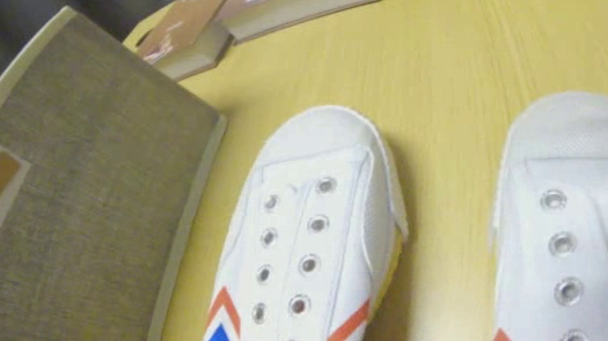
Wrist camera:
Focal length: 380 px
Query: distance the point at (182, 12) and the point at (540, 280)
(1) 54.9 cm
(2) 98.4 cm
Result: (1) 54.9 cm
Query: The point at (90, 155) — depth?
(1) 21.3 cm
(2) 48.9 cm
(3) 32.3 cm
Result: (1) 21.3 cm
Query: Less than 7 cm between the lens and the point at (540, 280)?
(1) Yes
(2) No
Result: (2) No
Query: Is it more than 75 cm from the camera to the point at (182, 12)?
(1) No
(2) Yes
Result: (1) No
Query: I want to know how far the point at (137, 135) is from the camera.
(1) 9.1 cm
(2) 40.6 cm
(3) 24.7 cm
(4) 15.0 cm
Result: (3) 24.7 cm
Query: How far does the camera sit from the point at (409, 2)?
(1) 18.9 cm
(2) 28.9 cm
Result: (2) 28.9 cm
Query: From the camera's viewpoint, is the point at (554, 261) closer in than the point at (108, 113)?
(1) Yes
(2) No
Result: (1) Yes
